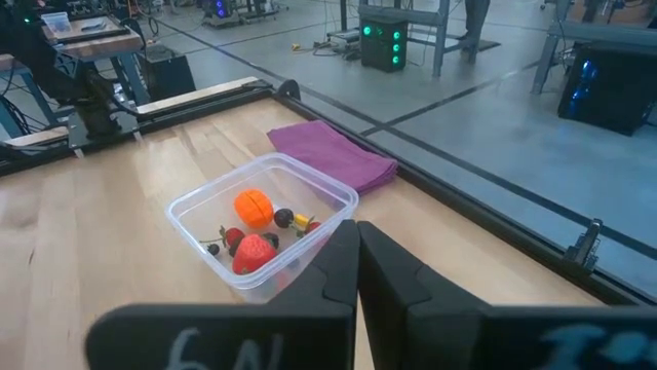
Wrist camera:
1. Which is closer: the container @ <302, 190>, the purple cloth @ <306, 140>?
container
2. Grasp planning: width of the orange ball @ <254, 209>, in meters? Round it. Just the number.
0.04
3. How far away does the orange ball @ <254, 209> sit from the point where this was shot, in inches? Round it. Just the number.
16
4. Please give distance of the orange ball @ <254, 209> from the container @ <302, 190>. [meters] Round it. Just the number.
0.07
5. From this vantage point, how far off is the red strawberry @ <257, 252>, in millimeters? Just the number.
348
